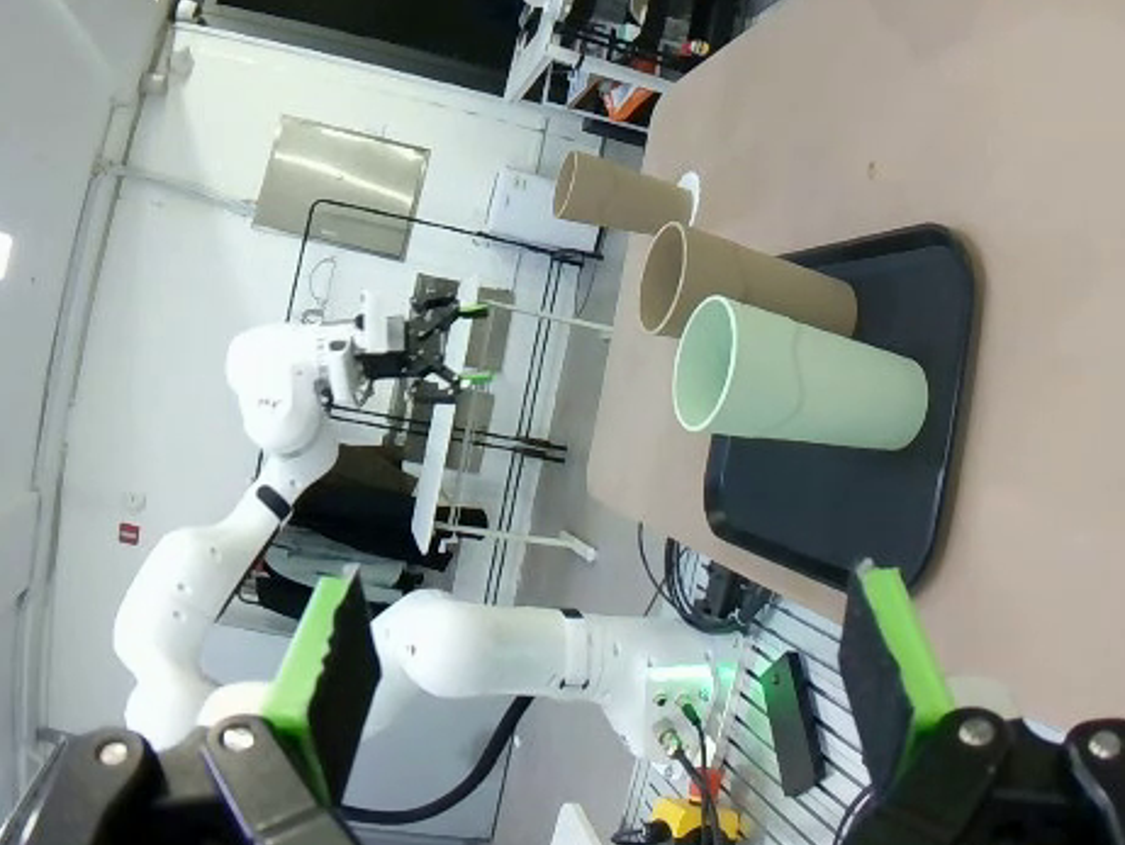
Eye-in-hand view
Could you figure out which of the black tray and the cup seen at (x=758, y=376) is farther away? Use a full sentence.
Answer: Out of the black tray and the cup seen at (x=758, y=376), the one further from the camera is the black tray.
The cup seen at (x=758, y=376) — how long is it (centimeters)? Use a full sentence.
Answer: Tip to tip, the cup seen at (x=758, y=376) measures about 17.5 cm.
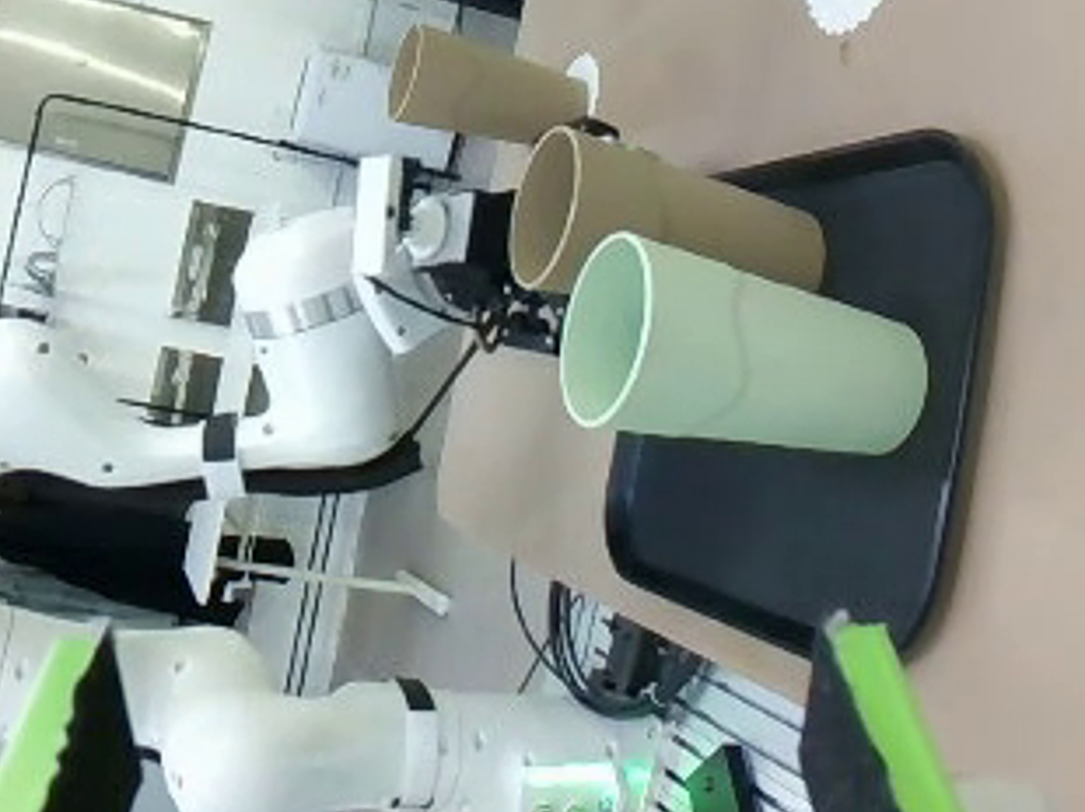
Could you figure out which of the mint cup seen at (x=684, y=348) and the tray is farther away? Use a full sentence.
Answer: Out of the mint cup seen at (x=684, y=348) and the tray, the one further from the camera is the tray.
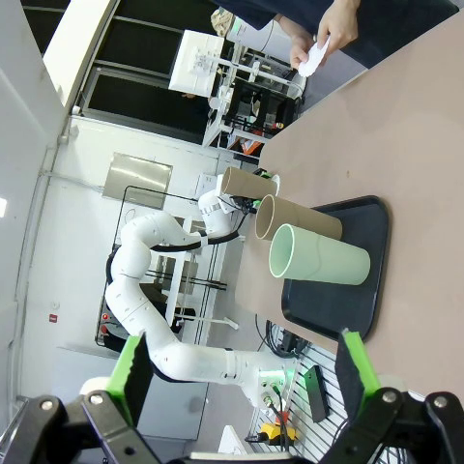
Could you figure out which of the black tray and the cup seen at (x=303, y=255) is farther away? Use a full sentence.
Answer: Out of the black tray and the cup seen at (x=303, y=255), the one further from the camera is the black tray.
